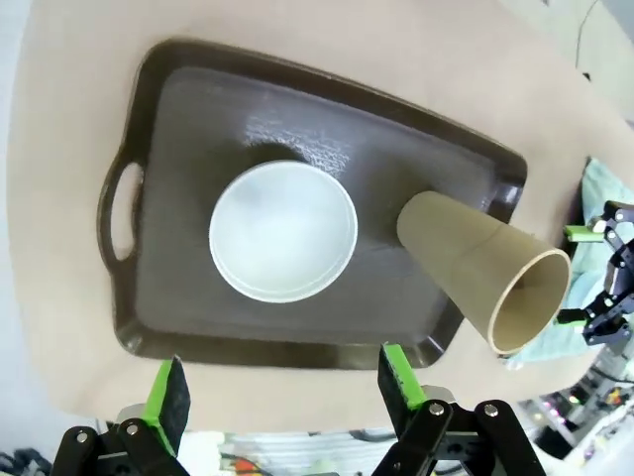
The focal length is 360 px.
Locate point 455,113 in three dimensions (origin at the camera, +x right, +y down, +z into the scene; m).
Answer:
(0.146, -0.132, 0.323)

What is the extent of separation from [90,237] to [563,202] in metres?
0.577

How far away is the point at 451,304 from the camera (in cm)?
42.8

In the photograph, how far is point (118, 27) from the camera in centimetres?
21.9

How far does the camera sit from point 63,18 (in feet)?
0.654

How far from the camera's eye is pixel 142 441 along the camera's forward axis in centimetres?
8.4

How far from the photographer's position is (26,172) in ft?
0.800

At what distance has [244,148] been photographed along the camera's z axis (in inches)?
11.32

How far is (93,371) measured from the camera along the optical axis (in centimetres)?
34.8

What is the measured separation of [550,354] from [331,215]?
55.0 centimetres

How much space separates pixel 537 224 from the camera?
42.1cm

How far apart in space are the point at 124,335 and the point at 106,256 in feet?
0.314

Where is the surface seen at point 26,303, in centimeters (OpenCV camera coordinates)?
(-29.9, 6.2, 29.3)

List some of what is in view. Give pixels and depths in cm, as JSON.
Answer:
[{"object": "white bowl", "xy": [284, 231], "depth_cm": 31.3}, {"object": "brown tray", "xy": [199, 119], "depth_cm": 26.8}]

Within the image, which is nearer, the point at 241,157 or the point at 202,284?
the point at 241,157

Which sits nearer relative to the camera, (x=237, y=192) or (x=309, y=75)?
(x=309, y=75)

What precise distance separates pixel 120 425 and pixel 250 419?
394mm

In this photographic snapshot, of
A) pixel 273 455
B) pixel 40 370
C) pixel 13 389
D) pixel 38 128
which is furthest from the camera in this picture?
pixel 13 389
